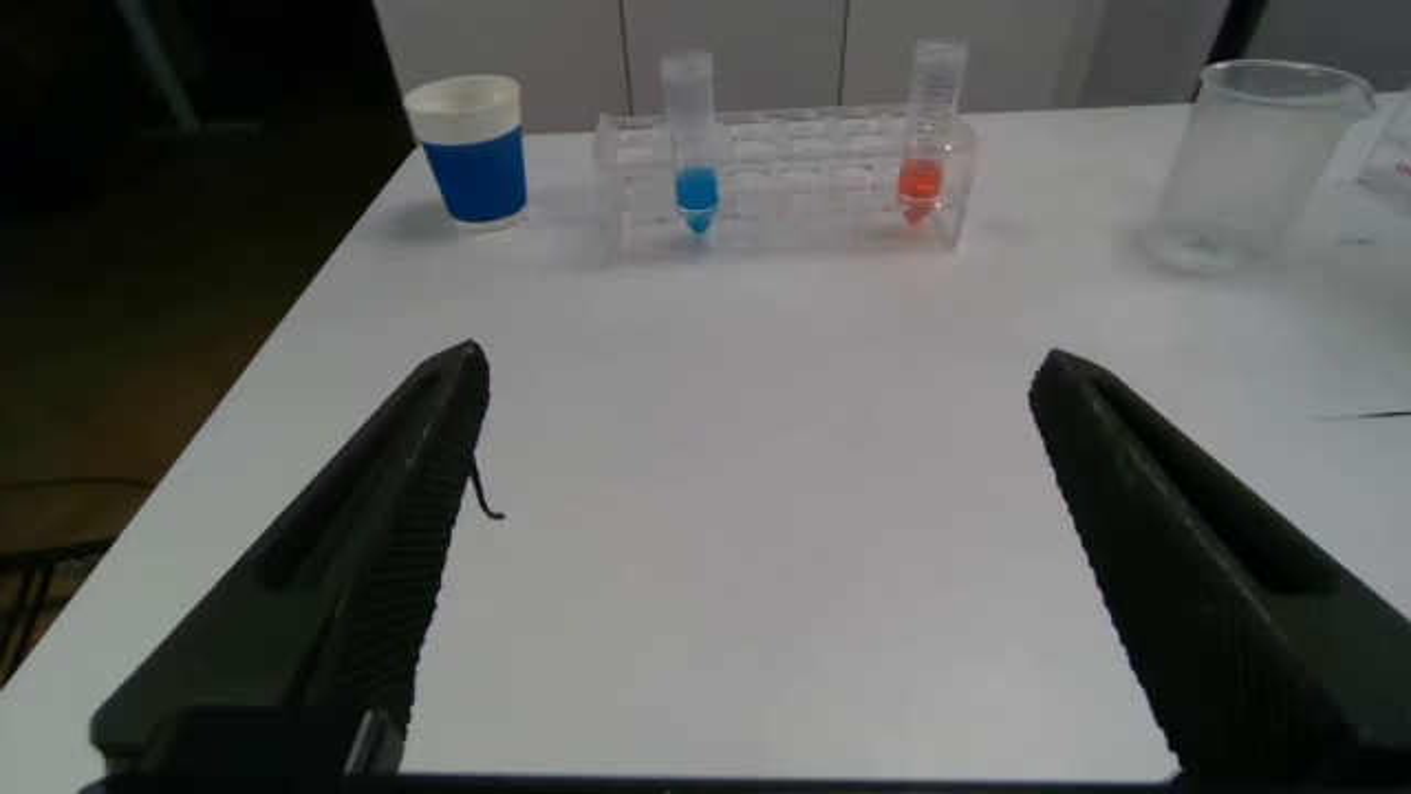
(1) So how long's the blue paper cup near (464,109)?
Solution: 106 mm
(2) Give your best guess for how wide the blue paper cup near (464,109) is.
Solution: 63 mm
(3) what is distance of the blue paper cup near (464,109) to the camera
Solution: 455 mm
